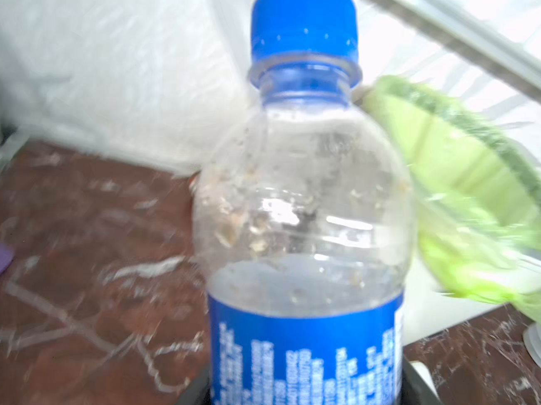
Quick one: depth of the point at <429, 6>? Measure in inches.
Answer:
14.4 in
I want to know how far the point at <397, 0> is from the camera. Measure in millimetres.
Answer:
363 mm
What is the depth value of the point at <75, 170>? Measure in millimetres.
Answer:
487 mm
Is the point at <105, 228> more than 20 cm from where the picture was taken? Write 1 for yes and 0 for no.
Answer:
1
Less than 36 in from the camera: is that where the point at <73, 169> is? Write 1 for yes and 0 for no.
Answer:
1
